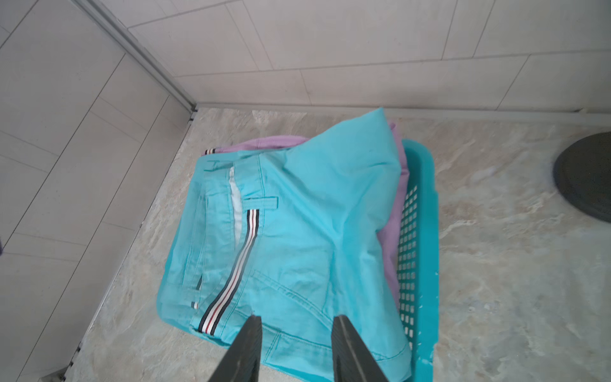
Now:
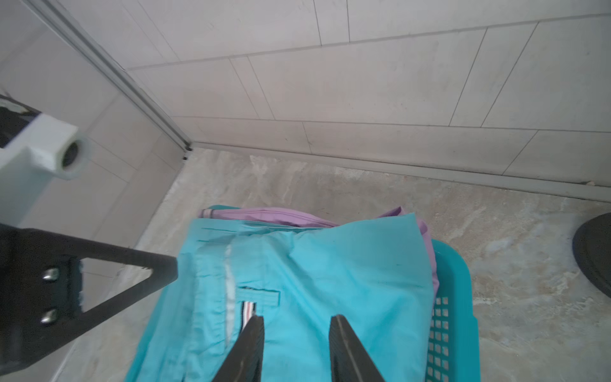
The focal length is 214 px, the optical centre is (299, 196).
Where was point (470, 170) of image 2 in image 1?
[464, 108]
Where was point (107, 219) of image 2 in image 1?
[126, 176]
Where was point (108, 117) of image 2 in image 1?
[117, 78]
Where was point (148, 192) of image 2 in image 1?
[161, 152]
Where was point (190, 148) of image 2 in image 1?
[195, 109]
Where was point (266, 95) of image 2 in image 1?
[263, 42]
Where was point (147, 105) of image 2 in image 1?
[151, 65]
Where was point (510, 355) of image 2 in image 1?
[483, 264]
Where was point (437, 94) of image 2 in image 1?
[427, 23]
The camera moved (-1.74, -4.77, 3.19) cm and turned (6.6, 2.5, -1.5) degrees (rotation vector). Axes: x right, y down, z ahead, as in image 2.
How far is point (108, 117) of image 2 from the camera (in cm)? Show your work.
Same point in image 1: (117, 78)
Lens distortion: small, but non-square pixels can throw off triangulation
Estimated depth ≈ 48.9 cm
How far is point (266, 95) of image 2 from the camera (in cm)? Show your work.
Same point in image 1: (263, 42)
Lens distortion: small, but non-square pixels can throw off triangulation
Estimated depth ≈ 36.7 cm
